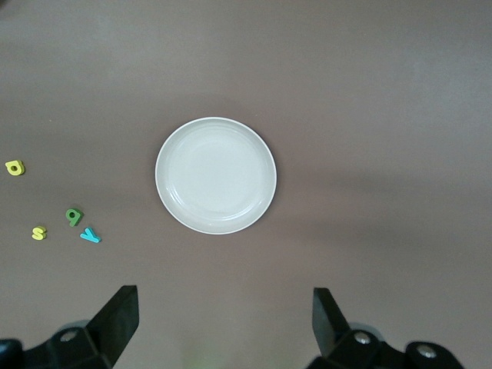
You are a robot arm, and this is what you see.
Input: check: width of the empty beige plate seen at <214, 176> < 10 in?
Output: yes
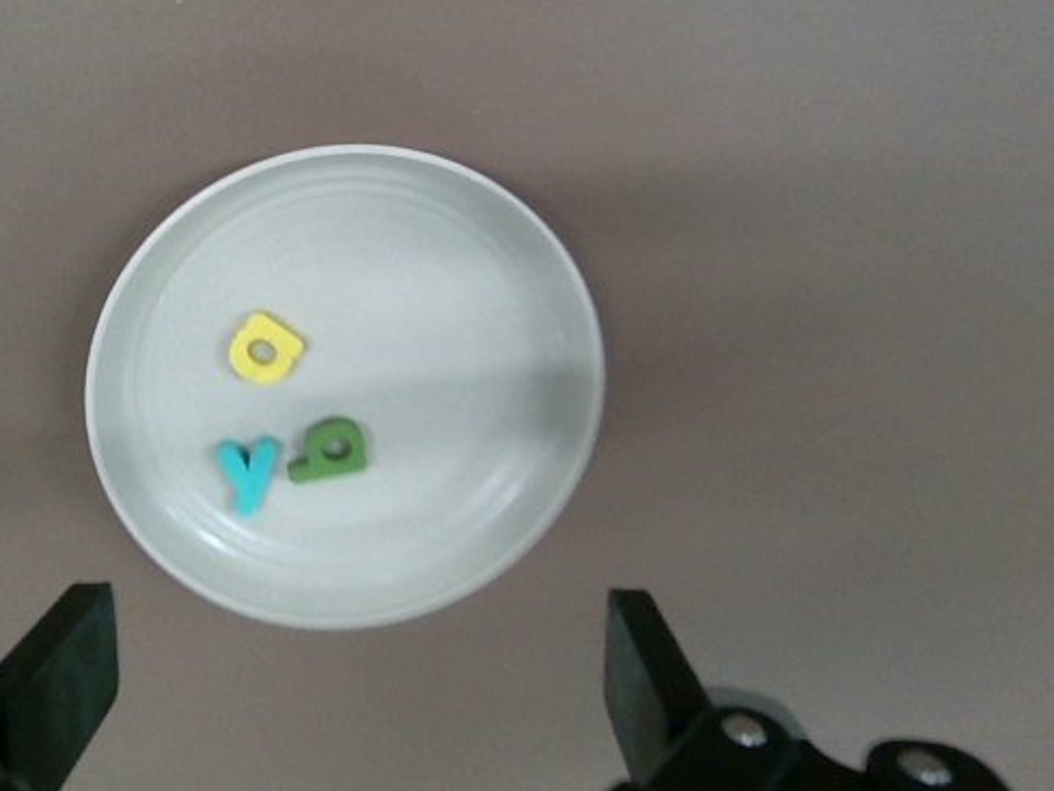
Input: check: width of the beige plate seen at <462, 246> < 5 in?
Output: no
